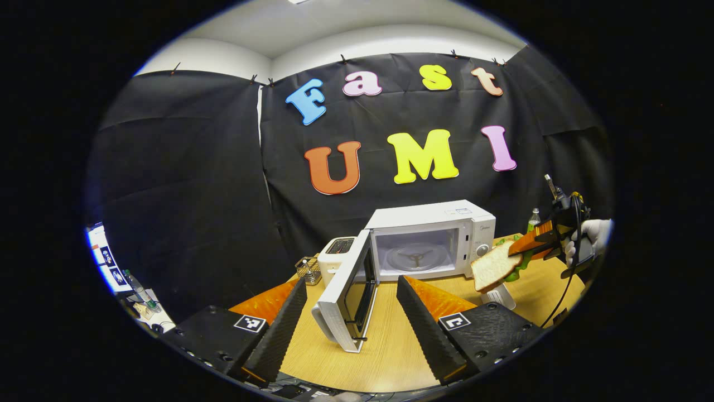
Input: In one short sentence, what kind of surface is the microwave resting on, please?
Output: It is resting on a light wooden tabletop.
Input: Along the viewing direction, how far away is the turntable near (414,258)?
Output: about 0.616 metres
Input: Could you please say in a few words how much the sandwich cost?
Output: Sorry, the photo can't show that.
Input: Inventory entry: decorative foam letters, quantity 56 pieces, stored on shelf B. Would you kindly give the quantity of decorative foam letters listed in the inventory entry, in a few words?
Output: 56 pieces
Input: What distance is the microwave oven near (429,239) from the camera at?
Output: about 0.687 metres
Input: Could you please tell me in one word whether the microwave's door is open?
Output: Yes
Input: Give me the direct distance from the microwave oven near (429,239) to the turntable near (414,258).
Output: about 0.130 metres
